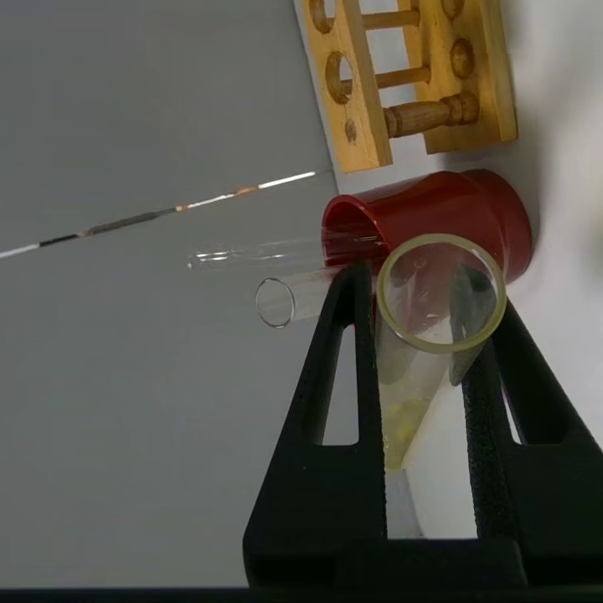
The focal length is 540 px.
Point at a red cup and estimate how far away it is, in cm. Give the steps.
Position in the image: (461, 203)
Edge pixels: (363, 192), (530, 234)
Apparent size = √((530 − 363)² + (234 − 192)²) = 172 px
Actual size ≈ 9.2 cm
Depth = focal length × actual size / apparent size = 540 × 9.2 / 172 = 28.9 cm
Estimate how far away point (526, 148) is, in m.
0.273
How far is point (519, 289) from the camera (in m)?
0.313
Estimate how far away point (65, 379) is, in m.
0.390
